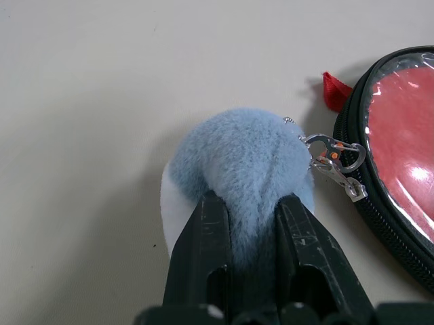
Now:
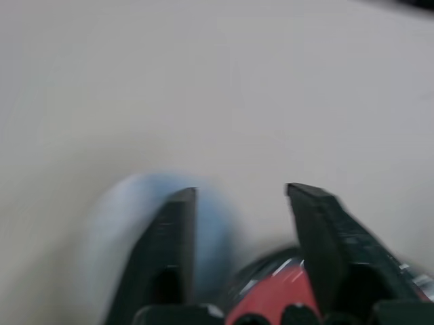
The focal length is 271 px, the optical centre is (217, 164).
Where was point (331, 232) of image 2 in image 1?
on the gripper
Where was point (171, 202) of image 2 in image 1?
on the gripper
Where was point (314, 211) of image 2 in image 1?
on the gripper
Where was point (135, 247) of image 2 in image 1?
on the gripper
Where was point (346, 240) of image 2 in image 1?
on the gripper
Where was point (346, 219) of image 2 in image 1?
on the gripper
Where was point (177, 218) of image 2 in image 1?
on the gripper
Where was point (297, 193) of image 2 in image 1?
on the gripper
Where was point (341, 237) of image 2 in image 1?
on the gripper
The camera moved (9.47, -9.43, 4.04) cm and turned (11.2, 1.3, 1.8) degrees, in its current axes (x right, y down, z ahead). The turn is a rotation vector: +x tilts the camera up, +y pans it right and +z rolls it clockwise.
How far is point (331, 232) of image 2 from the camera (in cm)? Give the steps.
Match in image 1: it moves with the camera, so can't triangulate
Depth: about 6.8 cm
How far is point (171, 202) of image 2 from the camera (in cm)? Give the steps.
Match in image 1: it moves with the camera, so can't triangulate
Depth: about 8.4 cm
